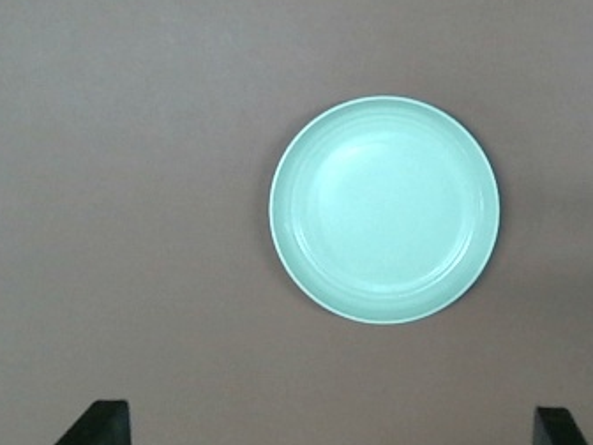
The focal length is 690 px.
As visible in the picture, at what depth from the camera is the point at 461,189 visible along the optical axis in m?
0.591

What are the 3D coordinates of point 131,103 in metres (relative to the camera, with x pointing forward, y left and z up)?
(0.629, 0.147, 0.108)

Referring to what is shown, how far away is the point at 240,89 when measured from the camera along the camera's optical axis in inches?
24.18

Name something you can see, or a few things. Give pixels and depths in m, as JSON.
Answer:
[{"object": "mint plate", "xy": [387, 211], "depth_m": 0.607}]

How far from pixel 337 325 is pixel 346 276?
0.163 feet

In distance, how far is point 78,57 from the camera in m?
0.630

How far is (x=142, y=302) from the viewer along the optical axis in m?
0.657

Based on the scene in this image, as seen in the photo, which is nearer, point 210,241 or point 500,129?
point 500,129

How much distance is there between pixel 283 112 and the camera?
24.11 inches

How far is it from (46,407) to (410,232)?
382 mm

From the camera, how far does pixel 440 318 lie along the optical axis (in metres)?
0.622

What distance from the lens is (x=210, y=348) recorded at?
2.149 feet

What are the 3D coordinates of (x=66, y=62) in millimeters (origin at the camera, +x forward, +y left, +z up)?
(632, 205, 144)

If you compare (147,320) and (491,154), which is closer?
(491,154)

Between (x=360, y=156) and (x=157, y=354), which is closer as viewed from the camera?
(x=360, y=156)

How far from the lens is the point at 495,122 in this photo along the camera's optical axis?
58.9cm

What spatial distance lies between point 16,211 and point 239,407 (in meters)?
0.273

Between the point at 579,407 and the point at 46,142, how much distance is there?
0.546 metres
